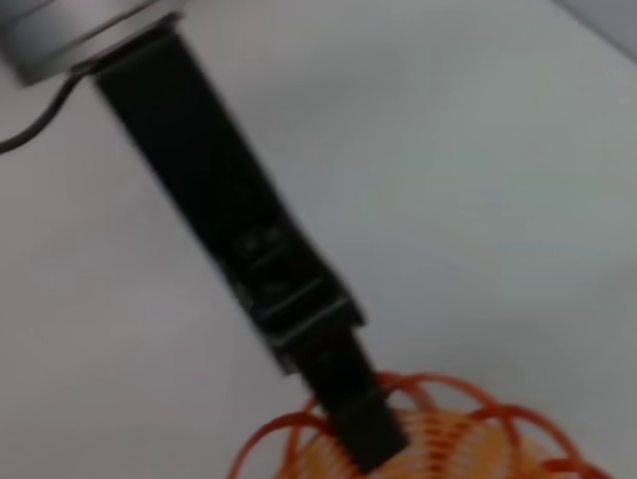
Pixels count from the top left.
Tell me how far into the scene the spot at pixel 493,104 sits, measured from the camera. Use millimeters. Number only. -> 594
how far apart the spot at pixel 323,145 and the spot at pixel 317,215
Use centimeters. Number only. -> 5.7
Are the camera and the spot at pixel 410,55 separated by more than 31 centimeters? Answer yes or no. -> yes
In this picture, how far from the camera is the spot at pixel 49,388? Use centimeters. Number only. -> 47.1
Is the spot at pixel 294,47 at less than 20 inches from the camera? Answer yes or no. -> no
